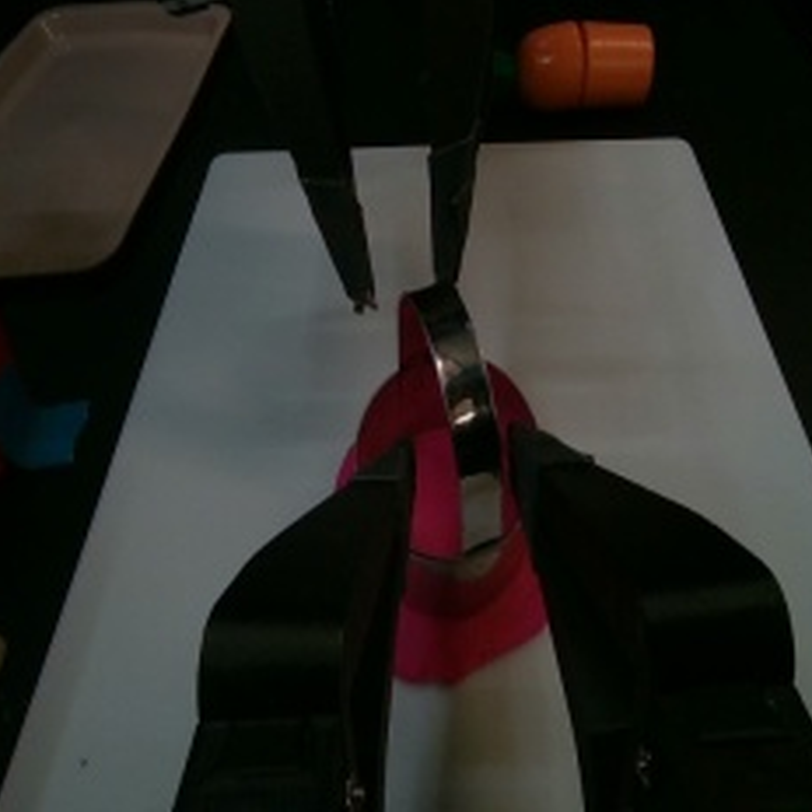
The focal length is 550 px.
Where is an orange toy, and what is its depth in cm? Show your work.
Position in the image: (593, 57)
Endpoints: (519, 66), (652, 66)
Size in pixels = 652 − 519 = 133 px
True size ≈ 7.2 cm
Depth = focal length × true size ÷ size in pixels = 550 × 7.2 ÷ 133 = 29.8 cm
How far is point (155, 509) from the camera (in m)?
0.200
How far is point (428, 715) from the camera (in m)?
0.163
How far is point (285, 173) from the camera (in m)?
0.295
